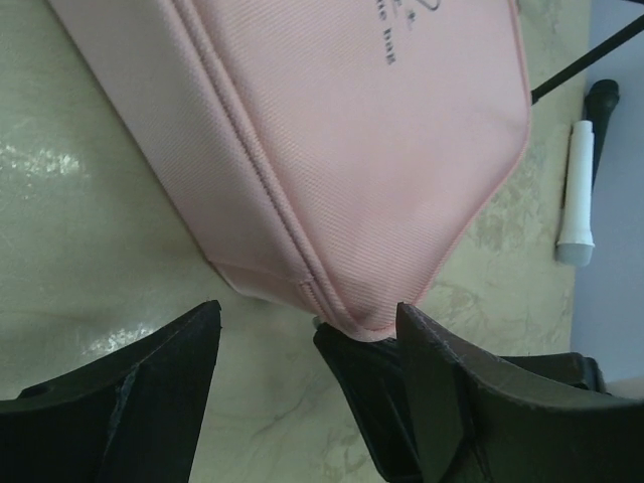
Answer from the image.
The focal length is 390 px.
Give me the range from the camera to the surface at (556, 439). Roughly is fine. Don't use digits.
Five centimetres

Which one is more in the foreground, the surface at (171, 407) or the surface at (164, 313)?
The surface at (171, 407)

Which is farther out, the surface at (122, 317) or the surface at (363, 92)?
The surface at (122, 317)

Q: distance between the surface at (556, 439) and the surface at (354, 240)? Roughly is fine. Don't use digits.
Ten centimetres

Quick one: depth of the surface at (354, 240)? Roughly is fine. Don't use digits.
Fifteen centimetres

